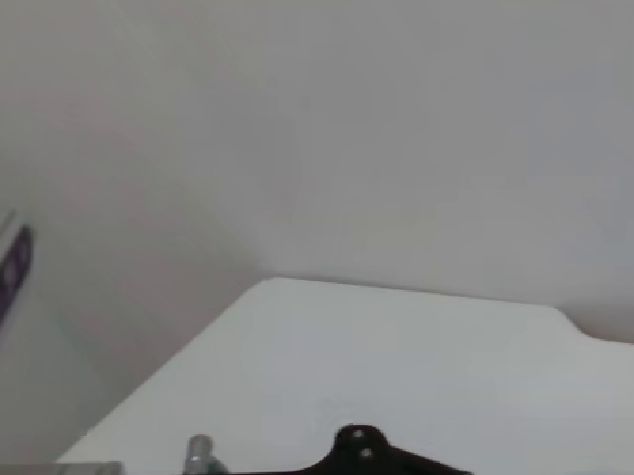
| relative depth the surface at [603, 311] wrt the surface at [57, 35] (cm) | -22.4 |
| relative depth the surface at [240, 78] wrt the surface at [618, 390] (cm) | 17.1 |
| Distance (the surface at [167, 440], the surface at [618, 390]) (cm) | 37.3 |
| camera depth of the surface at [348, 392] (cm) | 59.7 |
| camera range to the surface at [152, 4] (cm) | 63.2 |
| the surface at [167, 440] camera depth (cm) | 67.8 |
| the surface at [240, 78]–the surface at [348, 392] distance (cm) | 25.0 |
